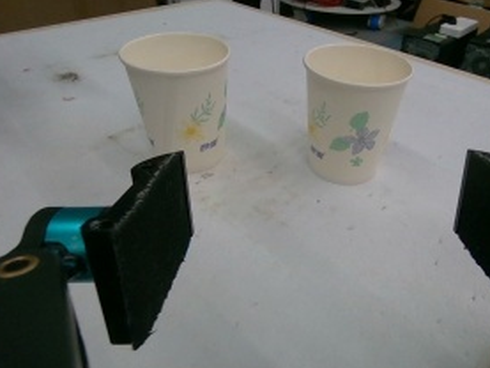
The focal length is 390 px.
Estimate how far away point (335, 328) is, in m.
0.189
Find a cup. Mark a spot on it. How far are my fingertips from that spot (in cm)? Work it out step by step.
Where the fingertips would meet: pixel (324, 218), depth ≈ 11.2 cm
Cup: pixel (176, 62), depth ≈ 28.1 cm
Forward = object depth - fingertip depth = 28.1 - 11.2 = 16.9 cm
Right of the fingertips ≈ -9.5 cm
Down from the fingertips ≈ -10.4 cm
Total distance = √(forward² + right² + down²) = √(16.9² + (-9.5)² + (-10.4)²) = 22.0 cm
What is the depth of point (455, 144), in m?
0.332
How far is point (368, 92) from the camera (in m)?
0.225
